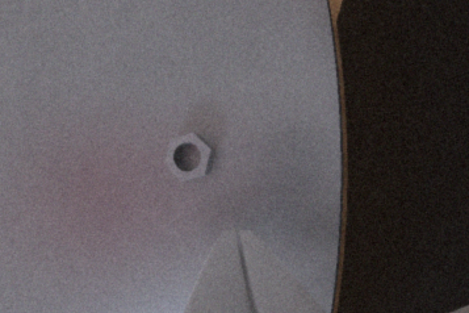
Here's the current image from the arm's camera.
How far is the fingertip position from the nut seen at (176, 157)? I need it in centimetres.

Around 8.6 centimetres

Compute the left/right, up/down and forward/back components of the move to the spot at pixel (139, 0), in the hand frame. I need it in centimetres.

Left: 6.1 centimetres, up: 8.4 centimetres and forward: 15.2 centimetres

L/R offset to the spot at pixel (255, 3) from the tips? I need it in centimetres.

Right: 2.1 centimetres

How far from the camera would you say the spot at pixel (255, 3) is? I need it in centimetres.

Around 18.9 centimetres

